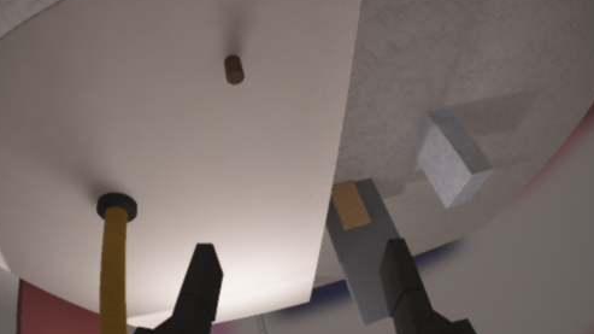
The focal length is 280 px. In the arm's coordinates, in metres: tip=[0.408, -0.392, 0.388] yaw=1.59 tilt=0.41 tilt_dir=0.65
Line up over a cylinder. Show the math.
Cylinder: pixel (234, 69)
Going straight down, the gripper lands at: (234, 25)
Gap right in the image ~ -0.011 m
Gap up in the image ~ -0.041 m
Image right, in the arm's axes = (cos(yaw), sin(yaw)) = (cos(1.59), sin(1.59)) = (-0.019, 1.000)
Image up, in the arm's axes = (-sin(yaw), cos(yaw)) = (-1.000, -0.019)
Move = gap right * image right + gap up * image up = -0.011 * (-0.019, 1.000) + (-0.041) * (-1.000, -0.019) = (0.041, -0.010) m
Target = tip + move = (0.408, -0.392) + (0.041, -0.010) = (0.449, -0.402) m
Distance to move = sqrt(0.041**2 + (-0.010)**2) = 0.042 m
Lined up already (within 0.02 m)? 0.042 >= 0.02, so no
